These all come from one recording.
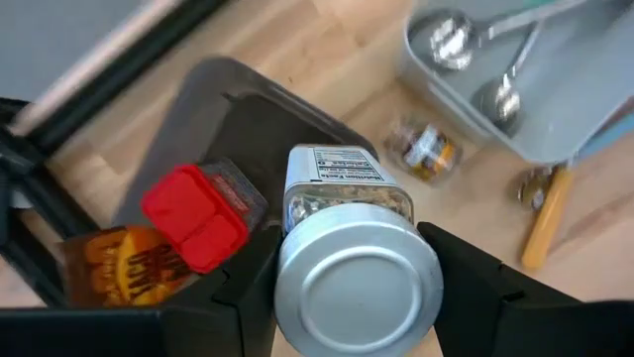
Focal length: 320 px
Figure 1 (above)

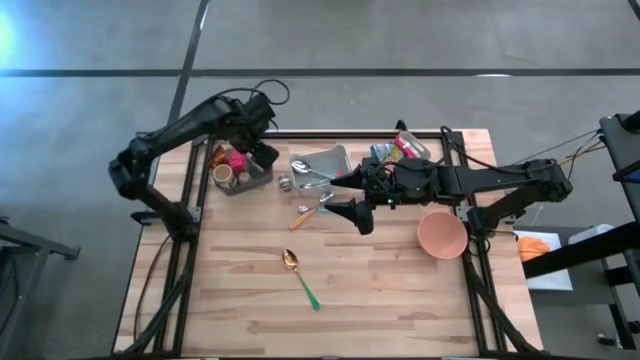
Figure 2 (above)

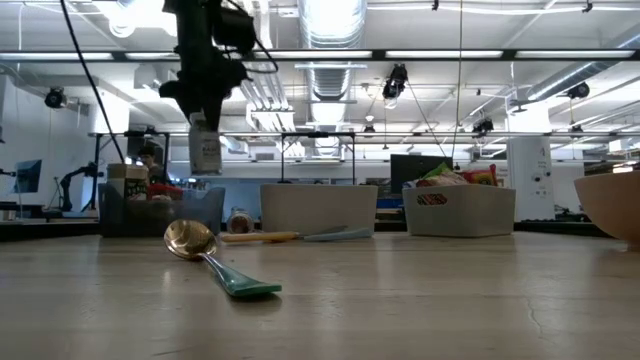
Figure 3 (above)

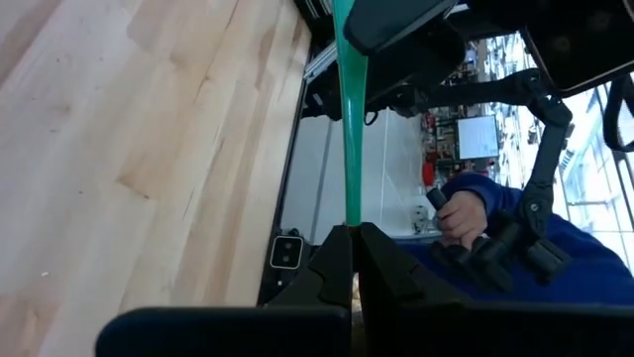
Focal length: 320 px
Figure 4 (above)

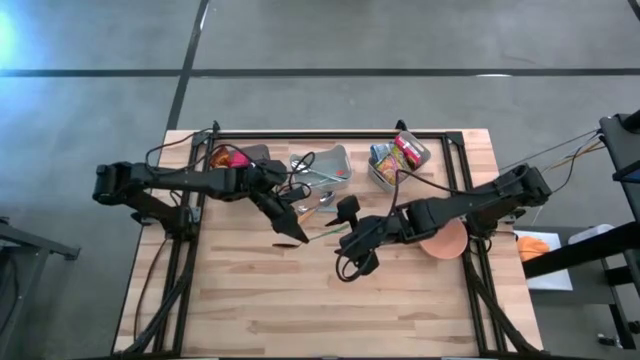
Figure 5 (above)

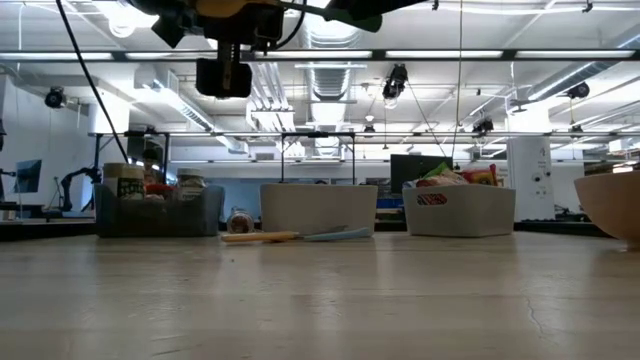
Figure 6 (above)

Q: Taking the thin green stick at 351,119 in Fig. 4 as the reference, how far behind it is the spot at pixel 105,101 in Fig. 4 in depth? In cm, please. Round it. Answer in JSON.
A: {"result_cm": 15}
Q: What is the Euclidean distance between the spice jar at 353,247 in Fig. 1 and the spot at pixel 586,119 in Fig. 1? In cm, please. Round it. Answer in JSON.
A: {"result_cm": 22}
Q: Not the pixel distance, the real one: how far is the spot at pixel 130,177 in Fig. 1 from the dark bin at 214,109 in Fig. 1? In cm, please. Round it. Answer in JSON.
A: {"result_cm": 10}
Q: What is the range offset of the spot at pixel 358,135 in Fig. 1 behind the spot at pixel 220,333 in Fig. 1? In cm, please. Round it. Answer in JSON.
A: {"result_cm": 22}
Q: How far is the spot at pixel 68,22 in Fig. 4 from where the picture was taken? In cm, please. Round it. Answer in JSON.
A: {"result_cm": 24}
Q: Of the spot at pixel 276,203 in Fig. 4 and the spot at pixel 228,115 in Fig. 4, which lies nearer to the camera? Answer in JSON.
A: {"result": "spot at pixel 228,115 in Fig. 4"}
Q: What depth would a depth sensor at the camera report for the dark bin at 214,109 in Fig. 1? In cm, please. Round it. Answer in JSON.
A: {"result_cm": 28}
